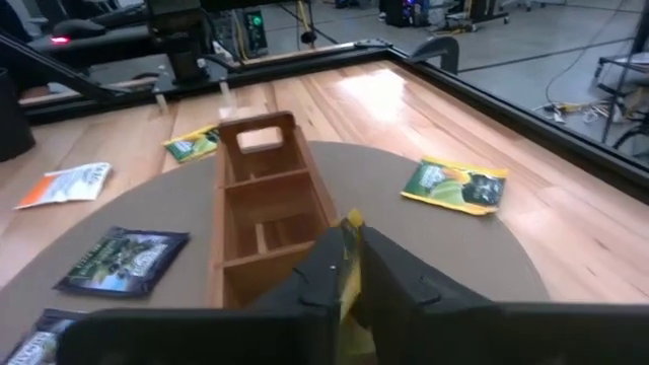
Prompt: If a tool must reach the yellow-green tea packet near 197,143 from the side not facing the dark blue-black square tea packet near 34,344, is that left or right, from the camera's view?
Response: right

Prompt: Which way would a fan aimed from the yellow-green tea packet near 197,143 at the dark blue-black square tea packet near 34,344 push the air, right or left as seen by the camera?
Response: left

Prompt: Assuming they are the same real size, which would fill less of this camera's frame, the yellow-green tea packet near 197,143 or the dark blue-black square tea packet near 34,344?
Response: the yellow-green tea packet

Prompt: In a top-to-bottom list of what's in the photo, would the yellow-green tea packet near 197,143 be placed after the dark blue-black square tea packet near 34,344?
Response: no

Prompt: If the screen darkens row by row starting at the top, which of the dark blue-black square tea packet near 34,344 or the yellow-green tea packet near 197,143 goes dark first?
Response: the yellow-green tea packet

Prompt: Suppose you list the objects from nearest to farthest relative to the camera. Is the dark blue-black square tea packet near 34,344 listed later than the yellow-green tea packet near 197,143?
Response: no

